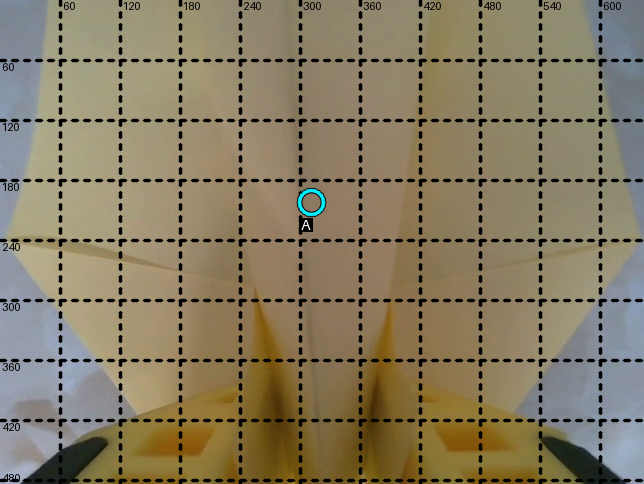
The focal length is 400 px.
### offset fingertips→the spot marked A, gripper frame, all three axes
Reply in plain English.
Reaching the spot marked A means the fingers travel 0.1 inches to the left, 1.8 inches up and 0.3 inches forward.

